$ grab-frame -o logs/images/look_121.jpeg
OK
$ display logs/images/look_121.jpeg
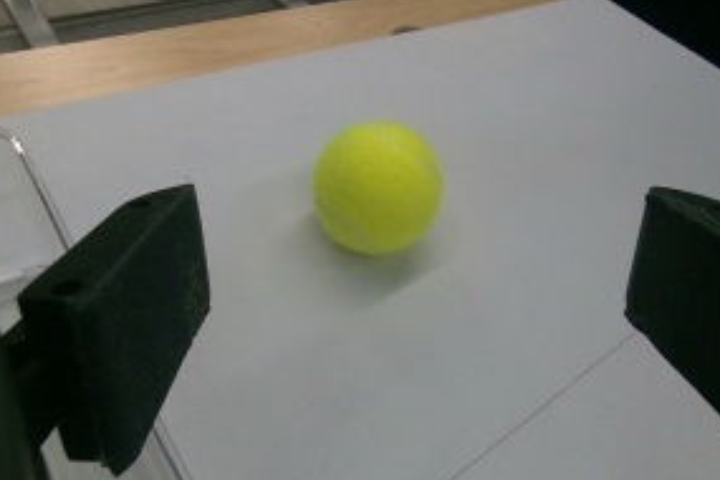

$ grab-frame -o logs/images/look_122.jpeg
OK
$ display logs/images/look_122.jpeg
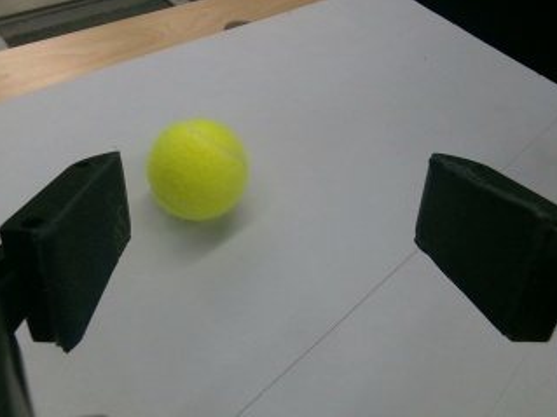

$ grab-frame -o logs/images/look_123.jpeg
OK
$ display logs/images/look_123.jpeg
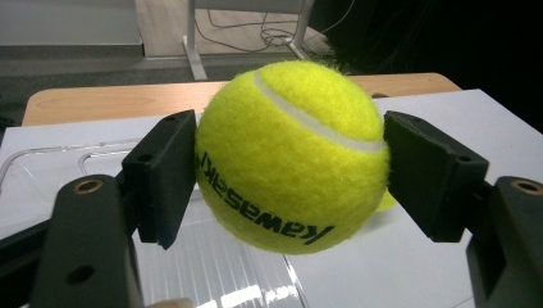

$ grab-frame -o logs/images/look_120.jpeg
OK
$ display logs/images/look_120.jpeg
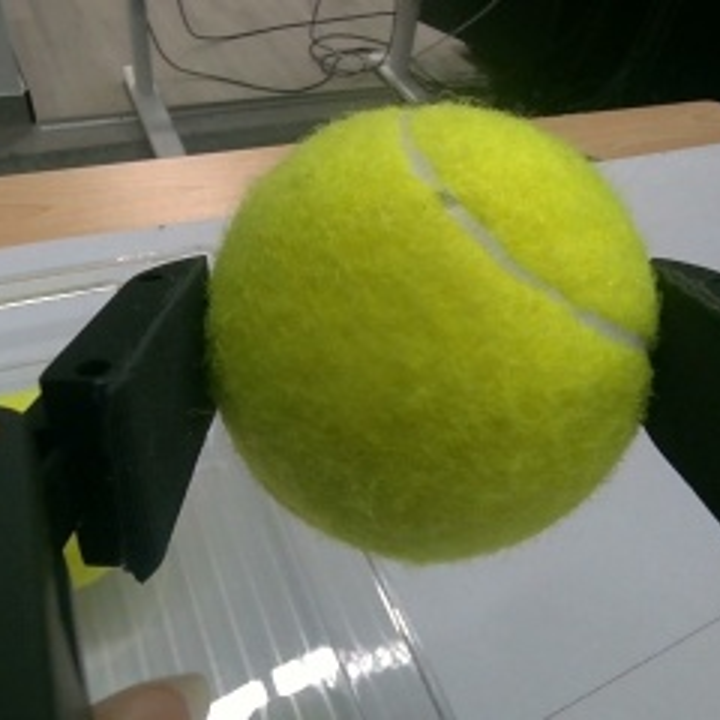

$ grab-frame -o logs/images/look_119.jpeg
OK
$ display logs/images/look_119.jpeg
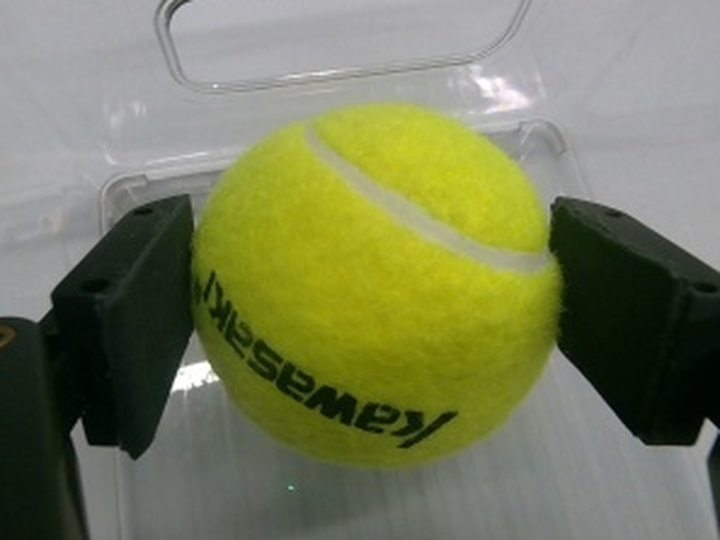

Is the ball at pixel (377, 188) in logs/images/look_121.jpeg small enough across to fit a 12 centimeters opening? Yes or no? yes
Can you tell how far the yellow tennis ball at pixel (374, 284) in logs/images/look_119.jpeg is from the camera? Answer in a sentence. From the lens, the yellow tennis ball at pixel (374, 284) in logs/images/look_119.jpeg is about 8.1 centimeters away.
